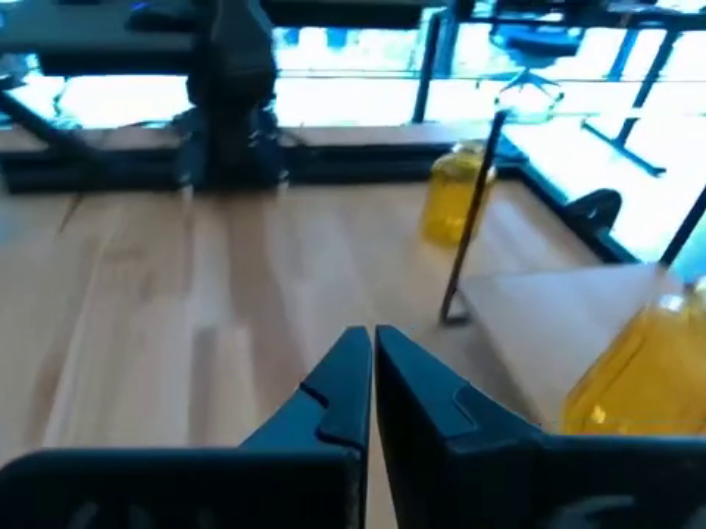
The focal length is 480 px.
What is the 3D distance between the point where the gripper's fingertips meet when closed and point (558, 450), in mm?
74

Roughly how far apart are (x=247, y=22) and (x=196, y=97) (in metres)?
0.09

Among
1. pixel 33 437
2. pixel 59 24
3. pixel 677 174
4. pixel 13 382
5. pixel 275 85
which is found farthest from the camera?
pixel 677 174

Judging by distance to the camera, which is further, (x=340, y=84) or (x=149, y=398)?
(x=340, y=84)

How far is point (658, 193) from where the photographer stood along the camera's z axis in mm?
2656

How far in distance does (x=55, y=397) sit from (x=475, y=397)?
0.33 meters

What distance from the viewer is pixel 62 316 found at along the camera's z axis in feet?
1.19

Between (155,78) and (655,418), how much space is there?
0.84 meters

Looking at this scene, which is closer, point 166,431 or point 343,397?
point 343,397

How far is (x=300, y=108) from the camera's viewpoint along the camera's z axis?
3.11 m

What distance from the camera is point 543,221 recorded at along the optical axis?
1.839ft

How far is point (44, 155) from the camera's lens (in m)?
0.52

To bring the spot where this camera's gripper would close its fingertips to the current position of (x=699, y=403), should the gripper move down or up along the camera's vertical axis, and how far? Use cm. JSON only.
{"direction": "down", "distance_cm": 4.7}

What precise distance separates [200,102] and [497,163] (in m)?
0.38

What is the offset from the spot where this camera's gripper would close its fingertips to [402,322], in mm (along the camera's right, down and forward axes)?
(36, 30, 294)

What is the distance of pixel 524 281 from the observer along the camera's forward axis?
1.279ft

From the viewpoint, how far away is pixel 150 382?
32.5 cm

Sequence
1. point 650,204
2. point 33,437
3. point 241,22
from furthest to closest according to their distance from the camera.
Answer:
point 650,204 → point 241,22 → point 33,437

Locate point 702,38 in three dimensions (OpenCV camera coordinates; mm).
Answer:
(2213, -1435, 3133)

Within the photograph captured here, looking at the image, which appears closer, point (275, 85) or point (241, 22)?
point (241, 22)

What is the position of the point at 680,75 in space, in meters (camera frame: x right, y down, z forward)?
(2.196, -1.272, 3.308)

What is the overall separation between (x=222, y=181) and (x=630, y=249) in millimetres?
437

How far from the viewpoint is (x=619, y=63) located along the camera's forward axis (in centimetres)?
337.8

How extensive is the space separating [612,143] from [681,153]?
41.7cm

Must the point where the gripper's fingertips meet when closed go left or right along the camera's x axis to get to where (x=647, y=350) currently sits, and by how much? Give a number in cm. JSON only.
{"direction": "right", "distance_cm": 14.1}

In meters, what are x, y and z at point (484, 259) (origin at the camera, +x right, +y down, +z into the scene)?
(0.132, -0.005, 0.489)

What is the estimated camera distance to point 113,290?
0.39m
